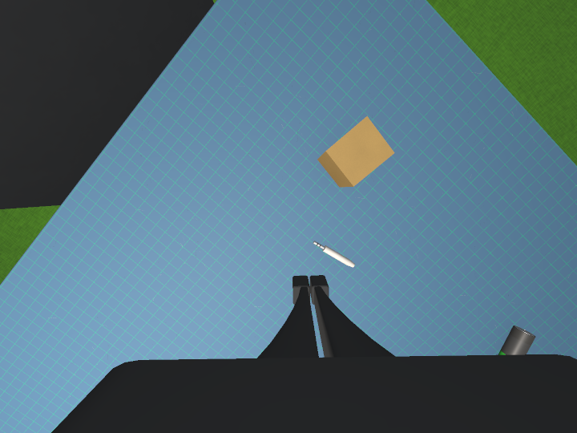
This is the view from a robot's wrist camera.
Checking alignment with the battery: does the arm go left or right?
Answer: Right.
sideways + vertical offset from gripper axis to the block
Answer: The offset is 0.04 m right and 0.09 m up.
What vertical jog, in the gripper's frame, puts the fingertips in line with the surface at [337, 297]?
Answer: You need 0.07 m down.
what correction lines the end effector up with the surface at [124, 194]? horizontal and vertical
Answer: 0.19 m left and 0.05 m up to line up with the surface at [124, 194].
